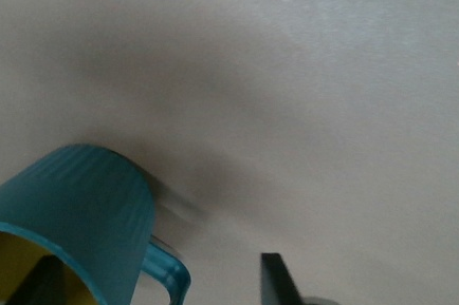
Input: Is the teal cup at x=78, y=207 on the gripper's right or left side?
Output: left
